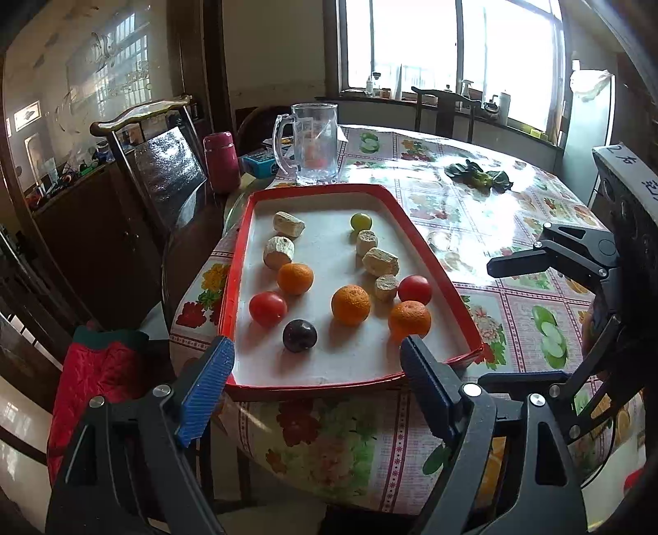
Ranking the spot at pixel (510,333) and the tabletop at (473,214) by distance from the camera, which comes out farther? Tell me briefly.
The farther one is the tabletop at (473,214).
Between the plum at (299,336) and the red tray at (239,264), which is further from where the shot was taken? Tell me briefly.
It would be the red tray.
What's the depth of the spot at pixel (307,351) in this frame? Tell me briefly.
Depth: 8.0 inches.
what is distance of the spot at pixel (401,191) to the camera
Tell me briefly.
About 17.0 inches.
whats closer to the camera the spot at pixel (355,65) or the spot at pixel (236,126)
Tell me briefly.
The spot at pixel (355,65), it seems.
